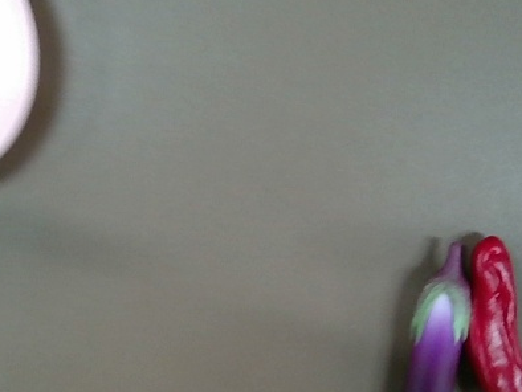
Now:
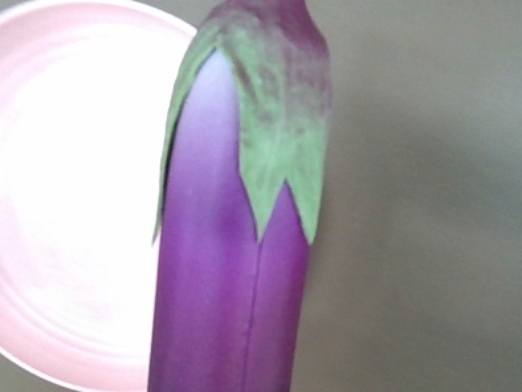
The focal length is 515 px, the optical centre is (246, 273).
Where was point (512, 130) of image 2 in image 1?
[182, 2]
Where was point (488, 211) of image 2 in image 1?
[172, 59]
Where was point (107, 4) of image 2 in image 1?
out of view
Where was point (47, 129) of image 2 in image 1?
out of view
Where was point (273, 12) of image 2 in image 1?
moved
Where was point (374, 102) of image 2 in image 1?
out of view
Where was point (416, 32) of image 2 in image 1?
out of view
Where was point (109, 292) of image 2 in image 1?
out of view
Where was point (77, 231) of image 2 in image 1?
out of view
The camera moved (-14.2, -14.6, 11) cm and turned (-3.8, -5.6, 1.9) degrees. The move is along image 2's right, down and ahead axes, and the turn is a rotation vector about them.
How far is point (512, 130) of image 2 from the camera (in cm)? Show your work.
Match in image 1: (182, 2)
Lens distortion: small
Without the rotation = (182, 2) rotated by (3.8, 5.6, -1.9) degrees = (221, -39)
Parallax in x = 221 − 512 = -291 px
Pixels from centre = 221 − 246 = -25 px
Depth = (focal length × move right − pixels from centre × move ahead) / parallax = (515 × (-14.2) − (-25) × 11) / (-291) = (-7313 − (-275)) / (-291) = -7038 / (-291) = 24.2 cm
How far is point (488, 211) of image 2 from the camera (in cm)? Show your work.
Match in image 1: (172, 59)
Lens distortion: small
Without the rotation = (172, 59) rotated by (3.8, 5.6, -1.9) degrees = (214, 22)
Parallax in x = 214 − 488 = -274 px
Pixels from centre = 214 − 246 = -32 px
Depth = (focal length × move right − pixels from centre × move ahead) / parallax = (515 × (-14.2) − (-32) × 11) / (-274) = (-7313 − (-352)) / (-274) = -6961 / (-274) = 25.4 cm
